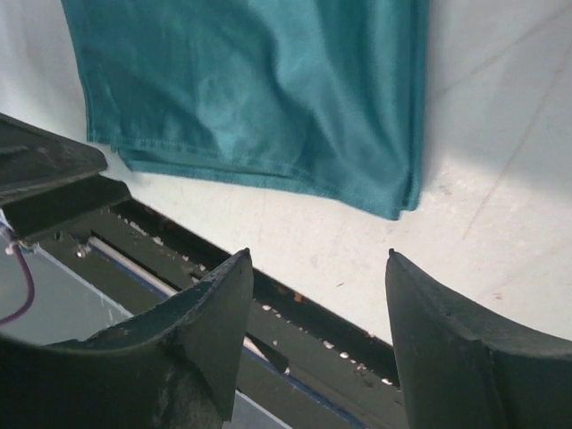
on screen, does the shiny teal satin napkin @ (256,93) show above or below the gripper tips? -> The shiny teal satin napkin @ (256,93) appears above the gripper tips in the picture.
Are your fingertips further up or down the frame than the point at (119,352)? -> The fingertips are further up in the frame.
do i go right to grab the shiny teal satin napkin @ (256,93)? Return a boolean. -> false
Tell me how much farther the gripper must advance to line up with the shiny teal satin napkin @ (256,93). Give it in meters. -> 0.11 m from the fingertips.
